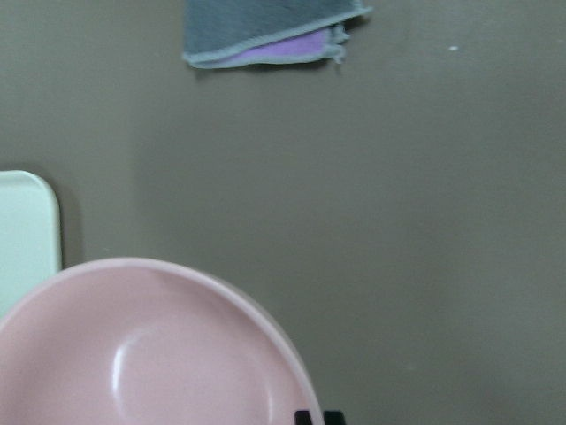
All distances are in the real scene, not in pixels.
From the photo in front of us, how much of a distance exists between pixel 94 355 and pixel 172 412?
5.2 cm

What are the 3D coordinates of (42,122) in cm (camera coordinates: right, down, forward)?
(-21.7, -7.9, 36.5)

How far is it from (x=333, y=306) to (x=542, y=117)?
187 millimetres

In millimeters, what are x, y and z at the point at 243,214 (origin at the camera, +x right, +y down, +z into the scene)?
(-31, 3, 318)

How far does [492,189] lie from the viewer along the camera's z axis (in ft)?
0.89

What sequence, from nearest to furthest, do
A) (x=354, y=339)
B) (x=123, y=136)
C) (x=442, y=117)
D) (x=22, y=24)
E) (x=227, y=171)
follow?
(x=442, y=117)
(x=354, y=339)
(x=227, y=171)
(x=123, y=136)
(x=22, y=24)

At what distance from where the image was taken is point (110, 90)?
346mm

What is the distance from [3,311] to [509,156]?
0.45 metres

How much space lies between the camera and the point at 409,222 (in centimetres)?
28.5

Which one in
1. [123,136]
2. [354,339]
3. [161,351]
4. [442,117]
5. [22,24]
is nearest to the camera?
[161,351]

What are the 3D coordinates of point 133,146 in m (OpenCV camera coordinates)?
(-0.125, -0.054, 0.341)

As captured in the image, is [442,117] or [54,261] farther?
[54,261]

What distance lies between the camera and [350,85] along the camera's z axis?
29.3 centimetres

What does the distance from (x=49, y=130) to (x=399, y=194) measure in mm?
305

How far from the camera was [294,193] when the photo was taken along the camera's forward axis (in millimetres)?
306

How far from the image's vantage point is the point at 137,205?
342 millimetres

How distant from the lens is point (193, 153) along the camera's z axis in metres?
0.33

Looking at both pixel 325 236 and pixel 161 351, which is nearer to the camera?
pixel 161 351

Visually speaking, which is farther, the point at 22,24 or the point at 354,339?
the point at 22,24

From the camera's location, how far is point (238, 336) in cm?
22.8

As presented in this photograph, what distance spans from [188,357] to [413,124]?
207 millimetres

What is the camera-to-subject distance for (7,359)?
205 millimetres

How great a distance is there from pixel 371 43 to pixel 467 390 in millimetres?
248
